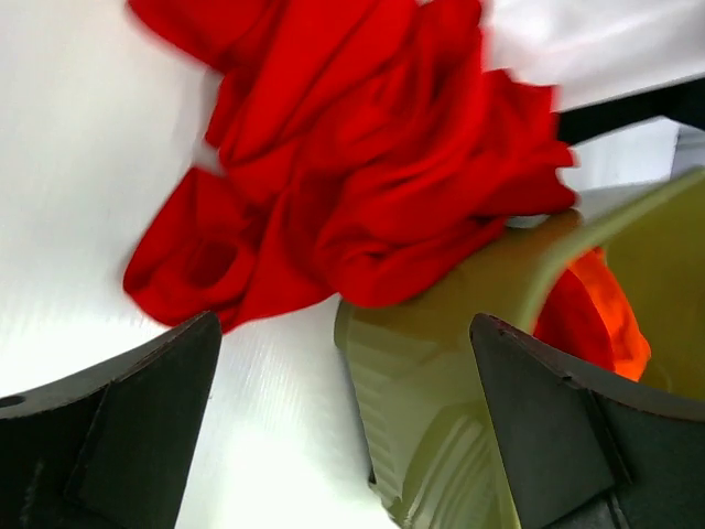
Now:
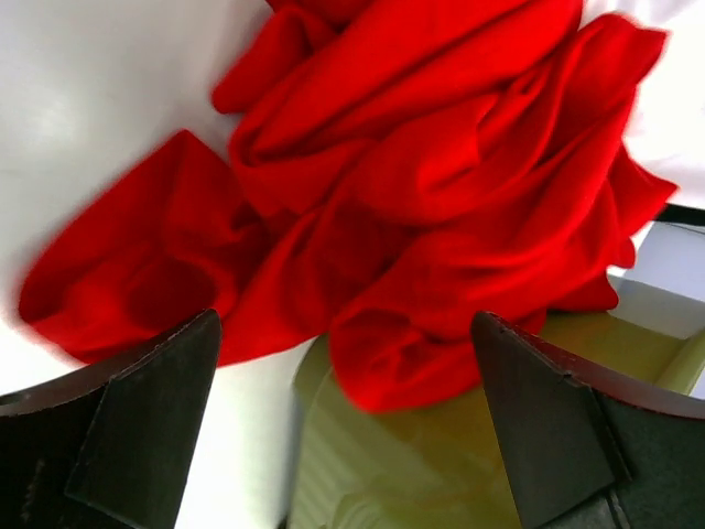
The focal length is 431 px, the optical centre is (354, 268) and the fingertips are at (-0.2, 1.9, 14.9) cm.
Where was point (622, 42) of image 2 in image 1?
[451, 9]
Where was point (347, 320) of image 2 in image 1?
[322, 245]
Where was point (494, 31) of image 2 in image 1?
[357, 37]
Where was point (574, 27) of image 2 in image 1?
[417, 14]
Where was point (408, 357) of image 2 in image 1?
[374, 261]
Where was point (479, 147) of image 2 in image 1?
[381, 110]
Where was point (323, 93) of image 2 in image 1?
[263, 110]
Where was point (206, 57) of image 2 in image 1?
[196, 121]
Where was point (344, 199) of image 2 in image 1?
[302, 174]
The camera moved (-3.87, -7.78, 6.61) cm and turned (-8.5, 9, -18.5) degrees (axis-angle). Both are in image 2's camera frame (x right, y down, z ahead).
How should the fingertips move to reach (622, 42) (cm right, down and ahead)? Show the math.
Match in image 1: (451, 9)
Lens distortion: small
Corrected for the turn = (451, 9) rotated by (8.5, -9, 18.5) degrees = (481, -35)
Parallax in x = 481 - 622 = -141 px
Pixels from centre = 481 - 354 = 127 px
Depth = (focal length · move right - pixels from centre · move ahead) / parallax = (431 · (-3.87) - 127 · 6.61) / (-141) = (-1667.97 - 839.47) / (-141) = -2507.44 / (-141) = 17.8 cm
Right of the camera ≈ 11.3 cm
Down from the camera ≈ -9.5 cm
Offset = (right, down, depth) - fingertips = (11.3, -9.5, 17.8) - (-0.2, 1.9, 14.9) = (11.5, -11.4, 2.9) cm
Between the fingers? no
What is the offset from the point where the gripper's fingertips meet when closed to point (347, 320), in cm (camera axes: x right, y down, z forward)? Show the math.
Match in image 1: (322, 245)
Lens distortion: small
Corrected for the turn = (322, 245) rotated by (8.5, -9, 18.5) degrees = (272, 159)
Parallax in y = 159 - 320 = -161 px
Pixels from centre = 159 - 268 = -109 px
Depth = (focal length · move down - pixels from centre · move ahead) / parallax = (431 · (-7.78) - (-109) · 6.61) / (-161) = (-3353.18 - (-720.49)) / (-161) = -2632.69 / (-161) = 16.4 cm
Right of the camera = (x - centre x) · depth / focal length = (347 - 354) · 16.4 / 431 = -0.3 cm
Down from the camera = (y - centre y) · depth / focal length = (320 - 268) · 16.4 / 431 = 2.0 cm
Offset = (right, down, depth) - fingertips = (-0.3, 2.0, 16.4) - (-0.2, 1.9, 14.9) = (-0.1, 0.1, 1.5) cm
Between the fingers? maybe
